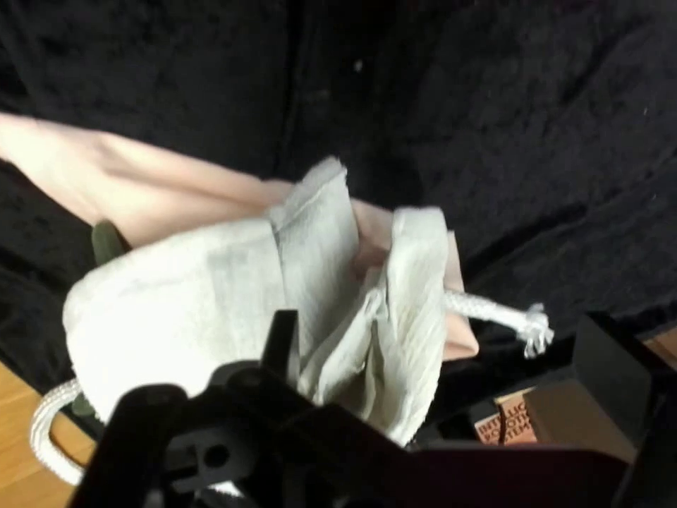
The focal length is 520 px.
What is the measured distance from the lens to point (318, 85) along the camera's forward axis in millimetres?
308

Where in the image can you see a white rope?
[487, 310]

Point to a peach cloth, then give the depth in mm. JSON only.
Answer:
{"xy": [120, 176], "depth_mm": 302}

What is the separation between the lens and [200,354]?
0.961 feet

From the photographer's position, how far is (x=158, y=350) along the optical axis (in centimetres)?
28.8

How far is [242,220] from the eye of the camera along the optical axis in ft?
0.968

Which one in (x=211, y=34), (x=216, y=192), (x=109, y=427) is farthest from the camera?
(x=216, y=192)

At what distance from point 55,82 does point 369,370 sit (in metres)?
0.239

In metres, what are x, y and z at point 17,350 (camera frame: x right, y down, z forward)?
(-0.227, 0.068, 0.367)

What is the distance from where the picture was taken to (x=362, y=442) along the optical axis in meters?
0.088

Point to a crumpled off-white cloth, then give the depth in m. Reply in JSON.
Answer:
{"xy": [169, 310], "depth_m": 0.286}

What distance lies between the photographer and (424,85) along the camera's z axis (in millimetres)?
317

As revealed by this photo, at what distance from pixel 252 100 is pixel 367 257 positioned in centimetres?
12.0

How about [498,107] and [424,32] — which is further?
[498,107]

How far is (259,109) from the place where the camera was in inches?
12.22

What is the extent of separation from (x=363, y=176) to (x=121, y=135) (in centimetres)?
15.0

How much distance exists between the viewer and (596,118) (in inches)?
13.49

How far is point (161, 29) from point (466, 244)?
0.242 meters

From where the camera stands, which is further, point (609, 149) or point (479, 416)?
point (479, 416)

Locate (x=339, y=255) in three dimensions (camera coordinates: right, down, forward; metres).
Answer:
(0.001, 0.001, 0.311)
